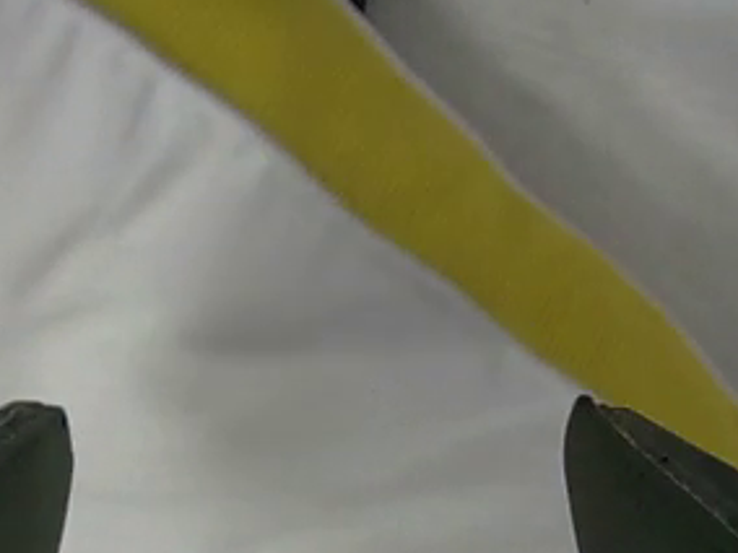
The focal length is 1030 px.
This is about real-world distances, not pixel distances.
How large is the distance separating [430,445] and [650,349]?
5.1 centimetres

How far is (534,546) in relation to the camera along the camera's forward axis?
0.713ft

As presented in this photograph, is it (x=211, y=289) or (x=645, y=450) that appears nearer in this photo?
(x=645, y=450)

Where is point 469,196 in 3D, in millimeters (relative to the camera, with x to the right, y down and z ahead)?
(18, -14, 184)

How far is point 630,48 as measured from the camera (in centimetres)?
19.1

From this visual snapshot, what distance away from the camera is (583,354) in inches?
7.46

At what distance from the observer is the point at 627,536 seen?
0.125m

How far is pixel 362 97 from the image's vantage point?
0.589 ft

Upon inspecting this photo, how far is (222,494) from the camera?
231 millimetres

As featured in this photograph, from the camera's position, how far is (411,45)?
20.5cm

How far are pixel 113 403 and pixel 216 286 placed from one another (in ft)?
0.139

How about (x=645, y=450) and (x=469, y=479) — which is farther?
(x=469, y=479)

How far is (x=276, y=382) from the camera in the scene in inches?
8.56

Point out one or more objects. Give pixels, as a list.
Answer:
- yellow band (271, 105)

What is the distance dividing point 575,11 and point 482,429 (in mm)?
84

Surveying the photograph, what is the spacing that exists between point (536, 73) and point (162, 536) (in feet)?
0.442

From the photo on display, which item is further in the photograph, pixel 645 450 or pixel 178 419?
pixel 178 419

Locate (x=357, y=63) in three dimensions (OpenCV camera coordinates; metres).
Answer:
(-0.002, -0.037, 0.180)
